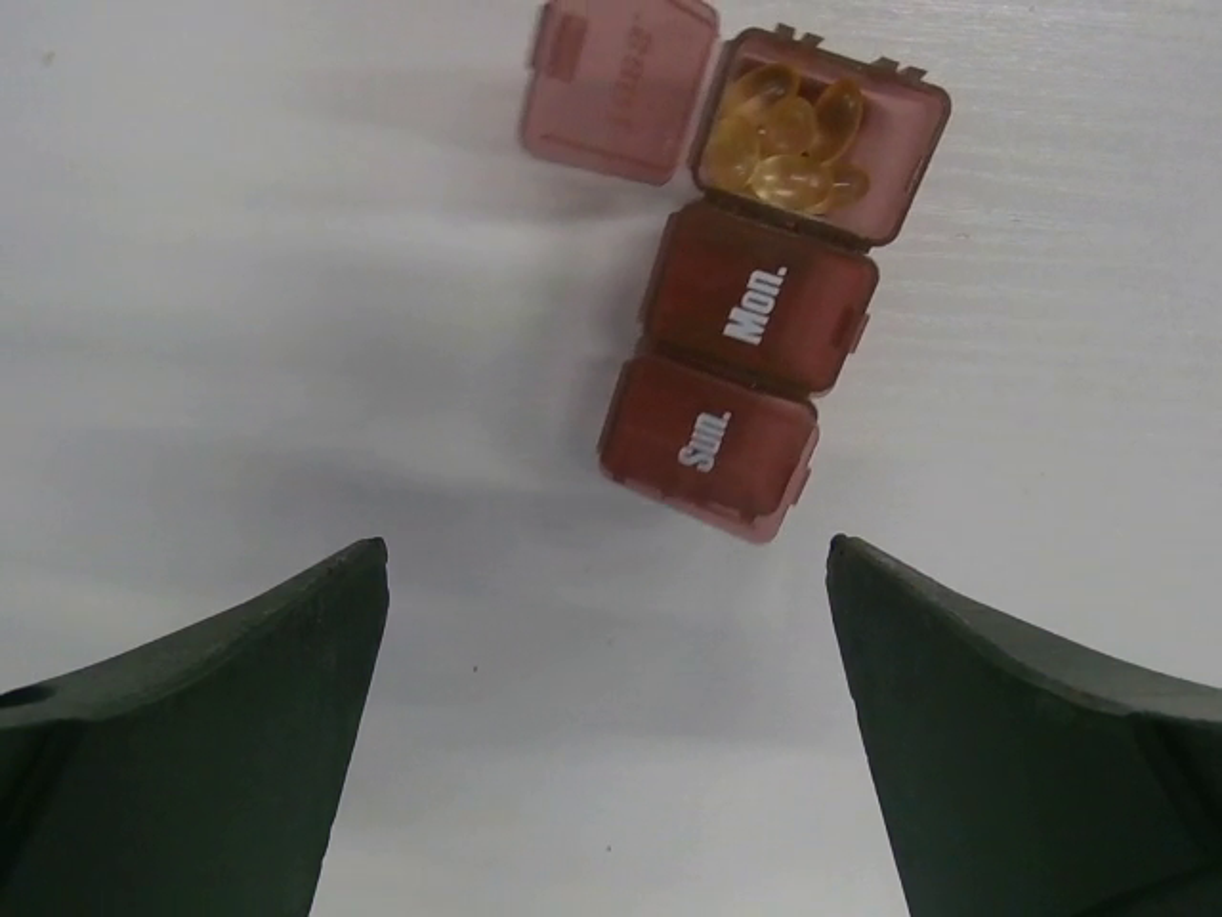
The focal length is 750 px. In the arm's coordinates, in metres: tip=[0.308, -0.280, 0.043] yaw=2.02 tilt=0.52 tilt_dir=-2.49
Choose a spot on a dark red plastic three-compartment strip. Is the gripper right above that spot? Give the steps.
Dark red plastic three-compartment strip: at (745, 325)
Where the gripper would land: (624, 491)
Offset right in the image ≈ 0.025 m
Offset up in the image ≈ 0.045 m
Image right, in the arm's axes = (cos(yaw), sin(yaw)) = (cos(2.02), sin(2.02)) = (-0.434, 0.901)
Image up, in the arm's axes = (-sin(yaw), cos(yaw)) = (-0.901, -0.434)
Move = offset right × image right + offset up × image up = 0.025 × (-0.434, 0.901) + 0.045 × (-0.901, -0.434) = (-0.051, 0.003) m
New position = tip + move = (0.308, -0.280) + (-0.051, 0.003) = (0.257, -0.277) m
Distance to move = √((-0.051)² + 0.003²) = 0.051 m
Lined up (within 0.02 m)? 0.051 ≥ 0.02, so no
